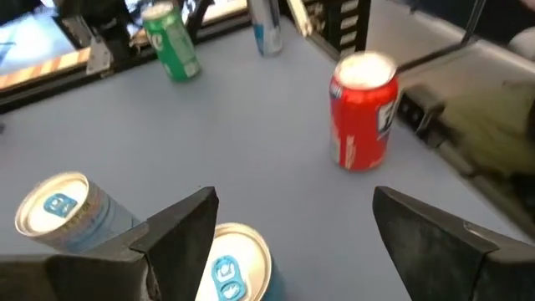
Q1. If a point cloud filter discards everything beyond a cutoff distance, which of the slim blue can located at (242, 278) or the red can located at (363, 88) could survive while the other is cut?
A1. The slim blue can

Q2. Trimming the image upward from its lower edge, which of the slim blue can located at (242, 278) or the red can located at (363, 88) is the first to be trimmed off?
A2. The slim blue can

Q3. To pass between the slim blue can located at (242, 278) and the silver can located at (69, 216) without going around either, which side of the silver can located at (69, 216) should the fingers skim past, right or left?
A3. Right

Q4. Using column numbers that increase to the right, is the column of the silver can located at (69, 216) the smaller number compared with the red can located at (363, 88)?
A4. Yes

Q5. If both were identical tools, which would look smaller to this wrist camera, the red can located at (363, 88) or the slim blue can located at (242, 278)?
A5. The red can

Q6. One person says the red can located at (363, 88) is left of the slim blue can located at (242, 278) in the camera view; another says right. Which word did the correct person use: right or left?
A6. Right

